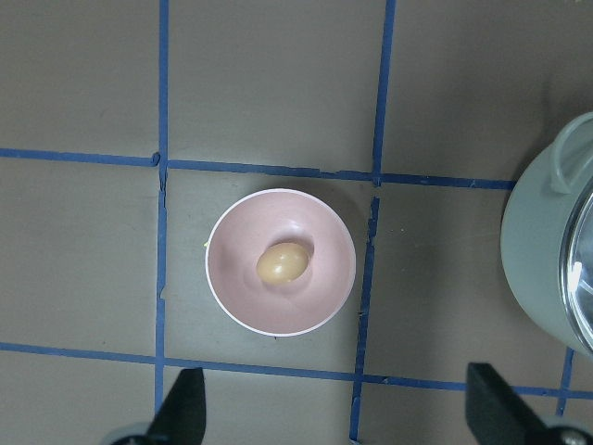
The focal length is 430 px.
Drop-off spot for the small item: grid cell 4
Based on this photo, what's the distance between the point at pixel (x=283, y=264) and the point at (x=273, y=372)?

The distance separating the point at pixel (x=283, y=264) and the point at (x=273, y=372) is roughly 14.7cm.

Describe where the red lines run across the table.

The lines on the table are blue, not red, and they form a grid across it.

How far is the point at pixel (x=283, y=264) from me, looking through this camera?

The point at pixel (x=283, y=264) lies at roughly 45.4cm from the camera.

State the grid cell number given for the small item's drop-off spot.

Grid cell 4

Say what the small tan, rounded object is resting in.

The small tan, rounded object is in the pink bowl.

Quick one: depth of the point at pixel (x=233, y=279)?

The z-distance from the camera to the point at pixel (x=233, y=279) is 46.6cm.

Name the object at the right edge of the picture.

A pale green pot with a handle

